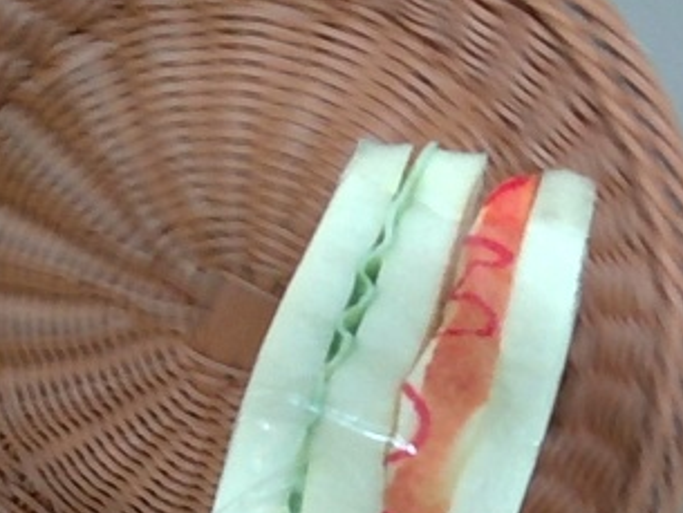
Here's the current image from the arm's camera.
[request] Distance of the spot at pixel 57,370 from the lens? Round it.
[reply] 32 cm
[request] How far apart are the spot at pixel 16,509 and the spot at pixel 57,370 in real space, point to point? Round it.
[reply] 6 cm
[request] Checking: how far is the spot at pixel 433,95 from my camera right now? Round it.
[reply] 28 cm
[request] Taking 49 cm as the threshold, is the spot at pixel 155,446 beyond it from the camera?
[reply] no
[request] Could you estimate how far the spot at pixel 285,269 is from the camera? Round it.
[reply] 30 cm
